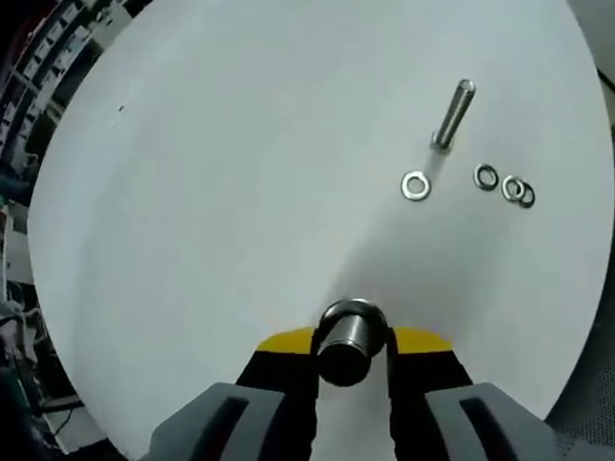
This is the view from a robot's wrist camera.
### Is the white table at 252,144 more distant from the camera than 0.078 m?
Yes

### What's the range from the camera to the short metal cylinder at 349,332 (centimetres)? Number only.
9.4

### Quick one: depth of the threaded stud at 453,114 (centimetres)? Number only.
10.6

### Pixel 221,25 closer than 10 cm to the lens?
No

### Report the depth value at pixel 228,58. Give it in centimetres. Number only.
21.6

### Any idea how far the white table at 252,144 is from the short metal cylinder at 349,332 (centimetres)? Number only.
15.1

